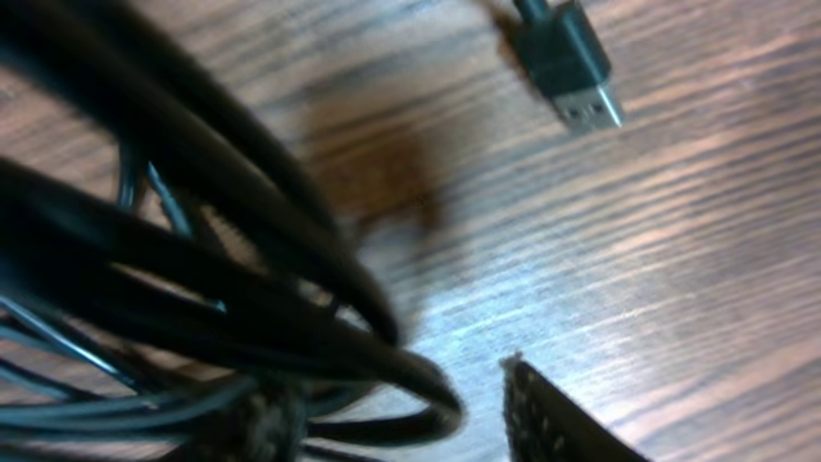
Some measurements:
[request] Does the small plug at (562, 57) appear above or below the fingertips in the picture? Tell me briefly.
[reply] The small plug at (562, 57) appears above the fingertips in the picture.
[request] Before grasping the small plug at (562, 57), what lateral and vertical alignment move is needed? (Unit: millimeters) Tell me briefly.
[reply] Move 32 mm to the right and 67 mm up.
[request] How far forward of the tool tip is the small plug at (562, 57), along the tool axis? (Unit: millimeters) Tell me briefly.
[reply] Roughly 21 mm ahead of the tips.
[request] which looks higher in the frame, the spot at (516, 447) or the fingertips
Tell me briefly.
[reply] The fingertips are higher in the frame.
